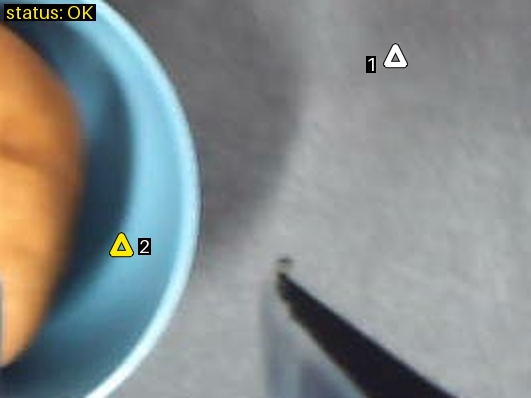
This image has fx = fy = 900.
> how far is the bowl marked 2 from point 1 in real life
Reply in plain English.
The distance from point 1 to the bowl marked 2 is 94 mm.
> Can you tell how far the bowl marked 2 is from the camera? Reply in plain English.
The bowl marked 2 is at a depth of 254 mm.
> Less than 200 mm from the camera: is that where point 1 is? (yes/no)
no
